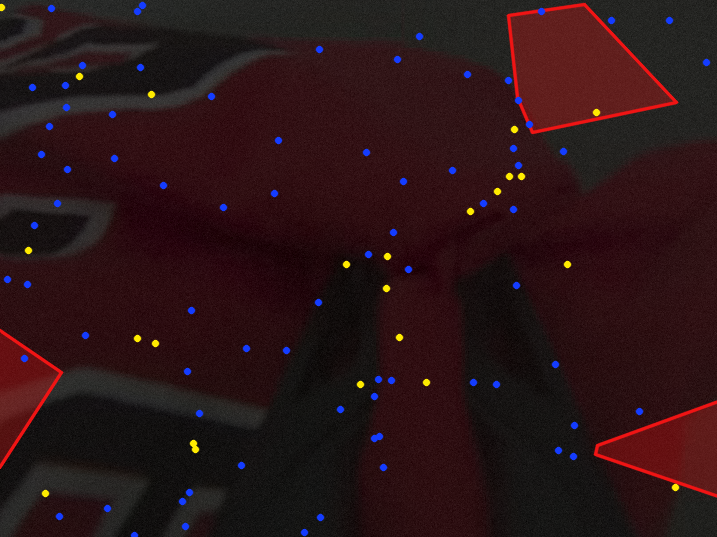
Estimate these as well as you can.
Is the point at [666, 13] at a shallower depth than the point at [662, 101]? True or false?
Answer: False
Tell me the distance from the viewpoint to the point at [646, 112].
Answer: 15.5 inches
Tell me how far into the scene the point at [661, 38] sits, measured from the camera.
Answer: 17.8 inches
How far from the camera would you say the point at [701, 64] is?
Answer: 17.3 inches
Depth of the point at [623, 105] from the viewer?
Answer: 15.6 inches
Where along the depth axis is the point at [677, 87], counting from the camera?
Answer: 16.3 inches
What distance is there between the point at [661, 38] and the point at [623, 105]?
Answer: 3.3 inches
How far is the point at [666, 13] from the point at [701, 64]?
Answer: 2.1 inches
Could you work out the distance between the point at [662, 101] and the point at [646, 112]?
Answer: 0.7 inches
